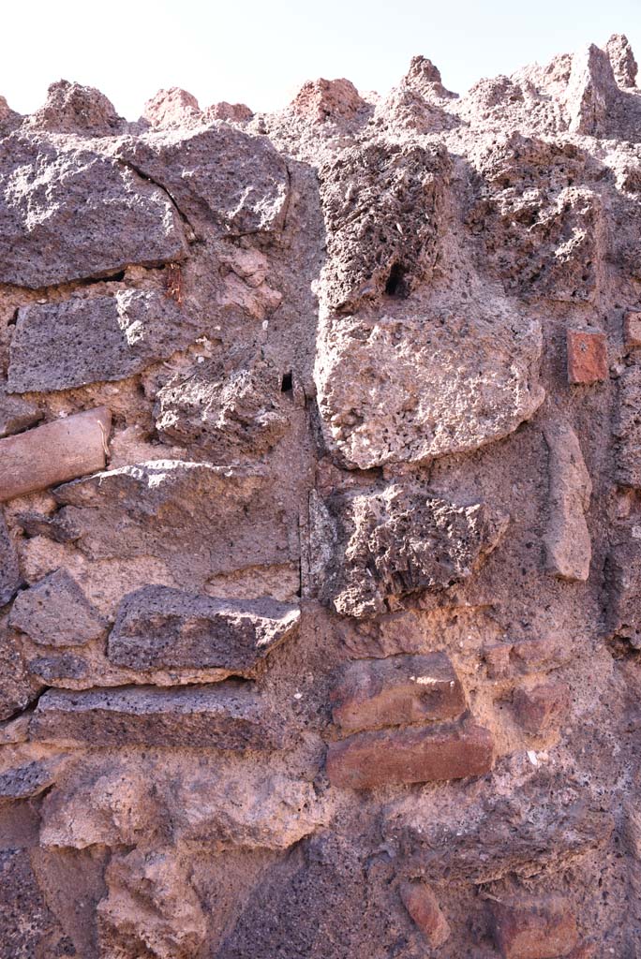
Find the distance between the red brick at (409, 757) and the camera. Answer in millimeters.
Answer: 1229 millimeters
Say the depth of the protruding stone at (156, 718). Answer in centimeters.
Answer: 125.4 centimeters
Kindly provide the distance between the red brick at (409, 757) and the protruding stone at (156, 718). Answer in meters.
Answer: 0.311 meters
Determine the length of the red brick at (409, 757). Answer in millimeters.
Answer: 199 millimeters
